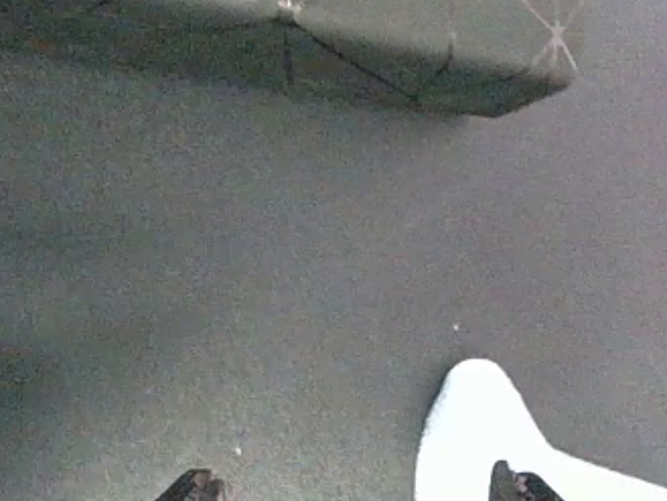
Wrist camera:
### Tell me the distance between the camera and the spot at pixel x=603, y=471. Report lengths in m. Just the number.
0.205

### Which is further off, the spot at pixel x=325, y=396 or the spot at pixel x=5, y=114?
spot at pixel x=325, y=396

### Distance between the spot at pixel x=428, y=177 and the spot at pixel x=325, y=396 please
Report lengths in m. Just the number.
0.056

